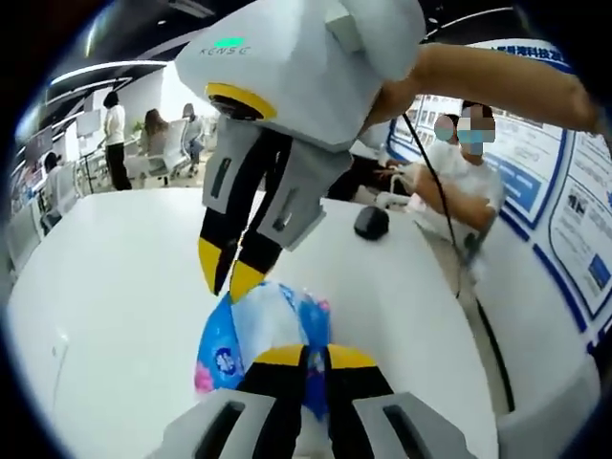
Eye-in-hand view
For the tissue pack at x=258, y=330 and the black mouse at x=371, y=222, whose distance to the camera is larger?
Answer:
the black mouse
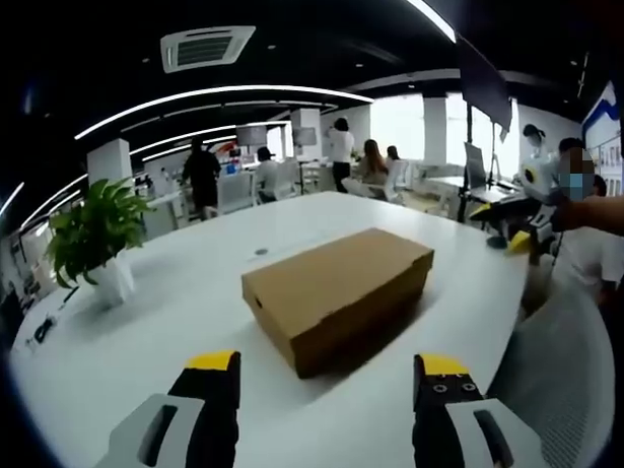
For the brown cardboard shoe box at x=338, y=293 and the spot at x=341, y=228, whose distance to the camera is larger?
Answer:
the spot at x=341, y=228
